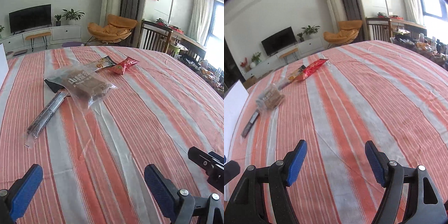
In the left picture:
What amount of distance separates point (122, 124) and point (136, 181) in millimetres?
93

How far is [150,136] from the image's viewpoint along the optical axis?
0.197m

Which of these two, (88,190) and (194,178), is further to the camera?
(194,178)

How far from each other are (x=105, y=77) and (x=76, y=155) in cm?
21.1

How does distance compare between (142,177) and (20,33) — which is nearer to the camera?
(142,177)

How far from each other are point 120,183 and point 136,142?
0.219 feet

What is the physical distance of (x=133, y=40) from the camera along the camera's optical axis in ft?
7.637

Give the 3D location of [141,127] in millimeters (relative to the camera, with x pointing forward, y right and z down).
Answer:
(209, 50, 24)

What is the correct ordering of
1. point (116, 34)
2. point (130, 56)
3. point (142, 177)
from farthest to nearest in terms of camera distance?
point (116, 34) > point (130, 56) > point (142, 177)

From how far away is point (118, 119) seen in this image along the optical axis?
0.211 meters

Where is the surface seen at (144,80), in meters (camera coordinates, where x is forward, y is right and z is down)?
(0.338, 0.090, -0.086)

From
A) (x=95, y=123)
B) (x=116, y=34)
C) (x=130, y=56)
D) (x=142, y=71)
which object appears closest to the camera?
(x=95, y=123)

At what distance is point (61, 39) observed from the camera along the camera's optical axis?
2.183 m

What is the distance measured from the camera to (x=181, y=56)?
81.1 centimetres

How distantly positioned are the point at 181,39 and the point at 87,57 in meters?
3.311

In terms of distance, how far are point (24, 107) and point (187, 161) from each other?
0.299 meters

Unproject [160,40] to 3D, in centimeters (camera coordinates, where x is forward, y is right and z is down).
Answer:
(176.2, 83.1, -118.2)

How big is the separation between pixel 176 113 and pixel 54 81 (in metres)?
0.261

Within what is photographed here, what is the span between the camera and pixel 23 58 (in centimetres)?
37.4

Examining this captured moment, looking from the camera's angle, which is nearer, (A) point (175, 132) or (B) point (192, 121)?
(A) point (175, 132)

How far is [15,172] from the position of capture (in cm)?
11.4

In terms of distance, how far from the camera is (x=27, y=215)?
0.268 feet

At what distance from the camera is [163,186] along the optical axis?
0.237 ft
